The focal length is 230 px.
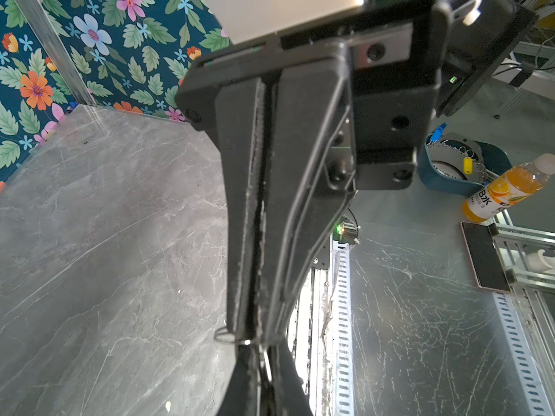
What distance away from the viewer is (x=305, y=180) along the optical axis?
0.07m

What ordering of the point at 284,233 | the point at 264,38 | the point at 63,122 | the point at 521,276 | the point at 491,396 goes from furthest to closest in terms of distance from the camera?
the point at 63,122
the point at 521,276
the point at 491,396
the point at 264,38
the point at 284,233

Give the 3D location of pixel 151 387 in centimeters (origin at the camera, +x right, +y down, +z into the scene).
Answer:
(-21.9, 29.1, 38.7)

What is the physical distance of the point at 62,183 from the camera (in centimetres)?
55.2

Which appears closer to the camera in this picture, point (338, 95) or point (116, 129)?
point (338, 95)

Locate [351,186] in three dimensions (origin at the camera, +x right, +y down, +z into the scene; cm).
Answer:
(3.3, -0.9, 10.7)

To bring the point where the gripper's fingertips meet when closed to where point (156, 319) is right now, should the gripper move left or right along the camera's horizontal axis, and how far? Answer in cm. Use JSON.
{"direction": "left", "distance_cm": 23.1}

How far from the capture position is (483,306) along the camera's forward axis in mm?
546

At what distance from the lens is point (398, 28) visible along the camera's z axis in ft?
0.24

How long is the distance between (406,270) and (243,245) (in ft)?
1.95

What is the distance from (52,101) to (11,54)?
5.02 inches

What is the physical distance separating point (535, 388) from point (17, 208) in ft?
3.80

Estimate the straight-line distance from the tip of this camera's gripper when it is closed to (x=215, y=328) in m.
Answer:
0.41

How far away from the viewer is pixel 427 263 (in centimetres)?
57.7

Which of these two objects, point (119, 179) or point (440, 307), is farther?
point (119, 179)

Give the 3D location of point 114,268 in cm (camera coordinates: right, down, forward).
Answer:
(-34.5, 11.9, 47.2)

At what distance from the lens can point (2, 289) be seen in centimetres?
42.3

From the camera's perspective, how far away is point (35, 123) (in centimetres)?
60.1

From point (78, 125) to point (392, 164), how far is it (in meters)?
0.86

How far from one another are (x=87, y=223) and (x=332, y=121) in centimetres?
63.2

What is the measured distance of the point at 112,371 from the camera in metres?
0.39

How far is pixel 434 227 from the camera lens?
2.077ft

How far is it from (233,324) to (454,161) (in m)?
0.85

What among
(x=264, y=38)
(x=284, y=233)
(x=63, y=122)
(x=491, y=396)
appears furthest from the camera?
(x=63, y=122)

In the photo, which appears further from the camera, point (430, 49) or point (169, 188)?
point (169, 188)

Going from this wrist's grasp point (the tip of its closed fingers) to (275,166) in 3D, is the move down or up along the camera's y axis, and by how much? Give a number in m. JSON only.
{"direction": "up", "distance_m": 0.064}

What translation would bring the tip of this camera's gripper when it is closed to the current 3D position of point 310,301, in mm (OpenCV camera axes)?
(75, 134, 402)
